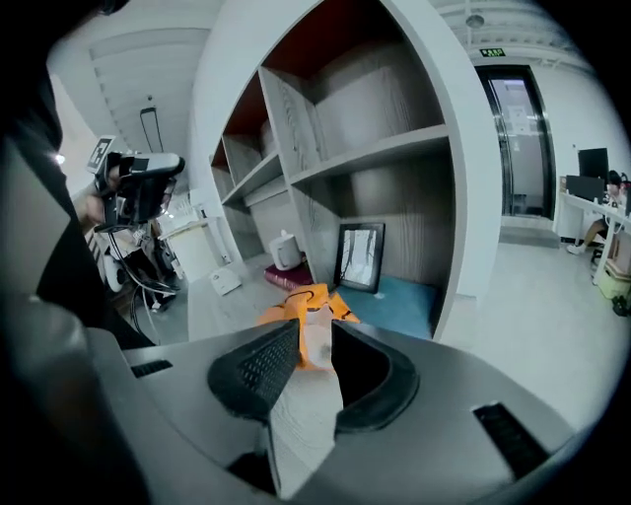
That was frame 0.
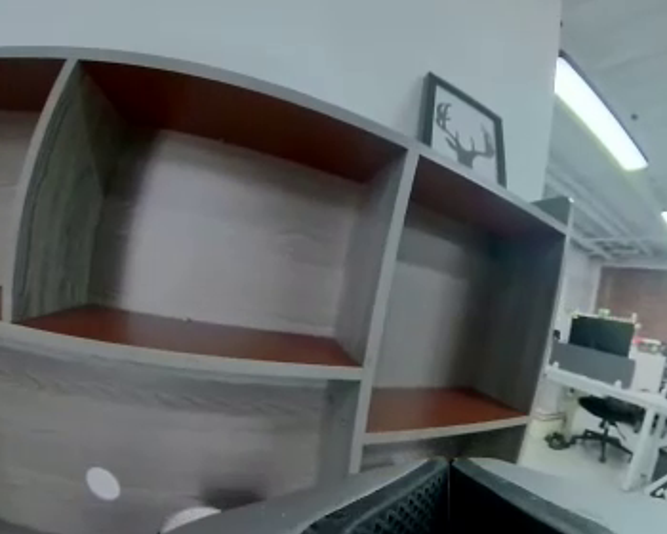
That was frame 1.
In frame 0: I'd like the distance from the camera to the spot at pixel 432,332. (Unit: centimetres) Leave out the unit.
17.8
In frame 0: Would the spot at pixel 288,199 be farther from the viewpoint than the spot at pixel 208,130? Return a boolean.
False
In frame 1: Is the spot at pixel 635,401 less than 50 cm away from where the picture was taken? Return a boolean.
False
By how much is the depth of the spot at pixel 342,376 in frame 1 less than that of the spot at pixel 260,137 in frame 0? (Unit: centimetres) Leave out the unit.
22.1
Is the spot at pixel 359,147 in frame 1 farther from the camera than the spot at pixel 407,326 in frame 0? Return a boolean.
True
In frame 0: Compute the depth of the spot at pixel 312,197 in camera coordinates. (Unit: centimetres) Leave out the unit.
30.2
